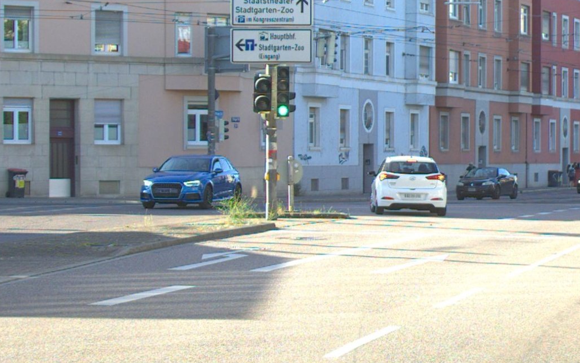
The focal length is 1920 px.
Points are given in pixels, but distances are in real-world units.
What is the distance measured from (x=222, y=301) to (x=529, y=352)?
503 centimetres

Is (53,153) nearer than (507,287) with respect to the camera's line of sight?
No

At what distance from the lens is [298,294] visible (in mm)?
20021

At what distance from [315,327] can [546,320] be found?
2349 mm

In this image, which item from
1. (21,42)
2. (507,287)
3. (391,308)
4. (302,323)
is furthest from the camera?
(21,42)

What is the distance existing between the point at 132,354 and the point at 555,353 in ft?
10.6

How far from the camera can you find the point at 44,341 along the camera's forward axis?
601 inches

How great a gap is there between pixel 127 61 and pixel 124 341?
5858 centimetres

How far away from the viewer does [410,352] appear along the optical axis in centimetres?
1456

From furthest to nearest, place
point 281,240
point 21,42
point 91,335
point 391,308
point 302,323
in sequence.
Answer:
point 21,42 → point 281,240 → point 391,308 → point 302,323 → point 91,335

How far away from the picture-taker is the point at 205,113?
2971 inches

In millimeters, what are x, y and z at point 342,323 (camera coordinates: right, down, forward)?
(463, 1245, 16973)

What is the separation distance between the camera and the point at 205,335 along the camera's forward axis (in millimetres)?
15875

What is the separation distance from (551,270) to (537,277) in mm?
1651

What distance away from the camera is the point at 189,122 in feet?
246

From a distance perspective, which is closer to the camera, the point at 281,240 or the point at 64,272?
the point at 64,272

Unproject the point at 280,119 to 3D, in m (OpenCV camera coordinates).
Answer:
(-0.40, -2.53, 79.09)

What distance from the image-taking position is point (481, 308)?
18.9 meters

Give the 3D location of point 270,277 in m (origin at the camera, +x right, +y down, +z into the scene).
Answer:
(-0.22, 1.13, 22.78)

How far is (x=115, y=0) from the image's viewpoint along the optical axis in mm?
73111

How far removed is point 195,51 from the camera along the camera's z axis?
74.8 m

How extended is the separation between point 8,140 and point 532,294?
51.8 metres

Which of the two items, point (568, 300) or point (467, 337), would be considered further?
point (568, 300)
